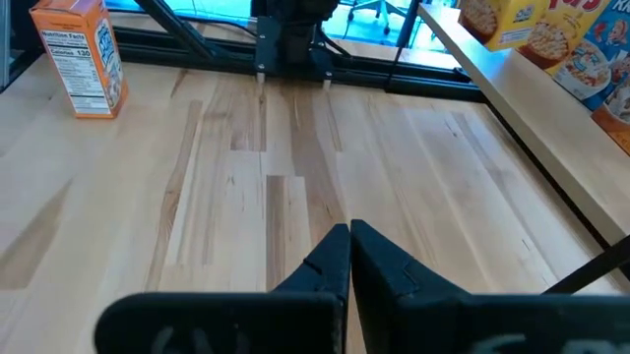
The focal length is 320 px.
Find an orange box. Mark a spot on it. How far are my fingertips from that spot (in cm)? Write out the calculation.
Where the fingertips would meet: pixel (352, 230), depth: about 10.9 cm
Orange box: pixel (73, 24), depth: about 30.5 cm
Forward = object depth - fingertip depth = 30.5 - 10.9 = 19.6 cm
Right of the fingertips: about -25.1 cm
Down from the fingertips: about -16.6 cm
Straight-line distance = sqrt(forward^2 + right^2 + down^2) = sqrt(19.6^2 + (-25.1)^2 + (-16.6)^2) = 35.9 cm
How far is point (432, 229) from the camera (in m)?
0.36
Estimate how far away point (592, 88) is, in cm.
30.2
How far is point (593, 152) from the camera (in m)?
0.25
